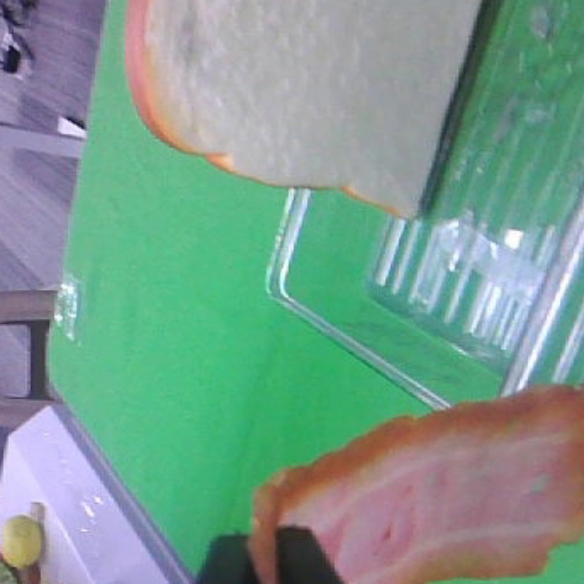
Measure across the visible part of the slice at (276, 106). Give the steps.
Physical size ≈ 12.5 cm
Opposite edges: (136, 106), (449, 106)
Size in the image = 449 - 136 = 313 px
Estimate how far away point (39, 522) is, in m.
1.253
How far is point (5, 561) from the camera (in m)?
1.236
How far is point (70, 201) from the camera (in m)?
2.359
